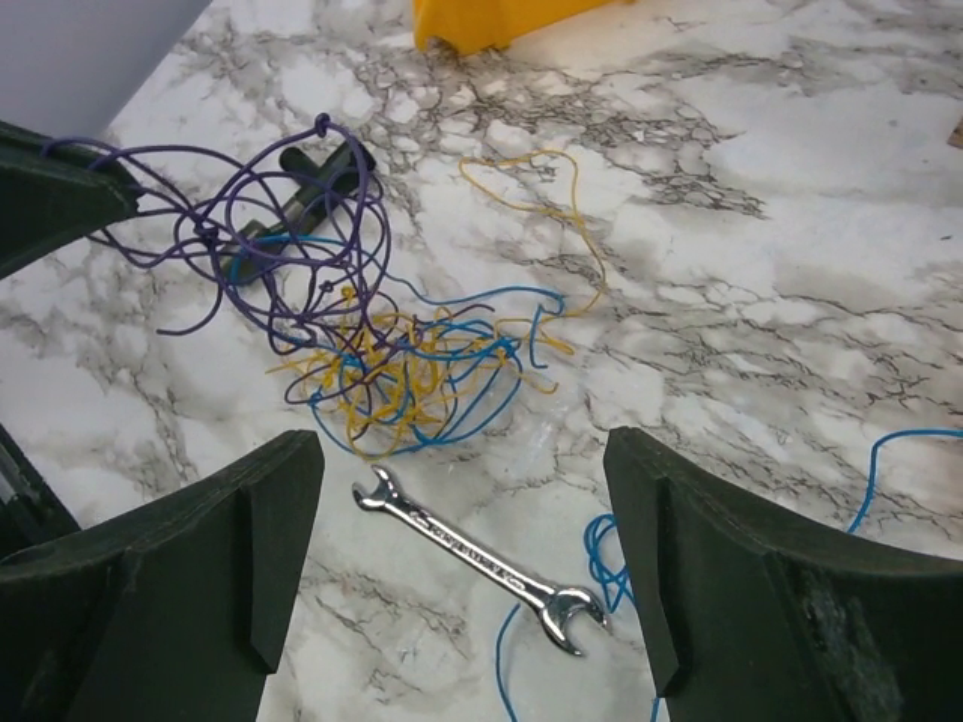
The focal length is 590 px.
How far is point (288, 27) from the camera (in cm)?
50.4
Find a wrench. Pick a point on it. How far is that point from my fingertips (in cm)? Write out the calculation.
Where the fingertips would meet: at (461, 442), depth ≈ 14.9 cm
Wrench: at (473, 557), depth ≈ 29.4 cm
Ahead = object depth - fingertip depth = 29.4 - 14.9 = 14.5 cm
Right of the fingertips ≈ 0.0 cm
Down from the fingertips ≈ 7.7 cm
Distance = √(ahead² + right² + down²) = √(14.5² + 0.0² + 7.7²) = 16.4 cm
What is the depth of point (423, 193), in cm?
39.0
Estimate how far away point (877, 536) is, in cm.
24.5
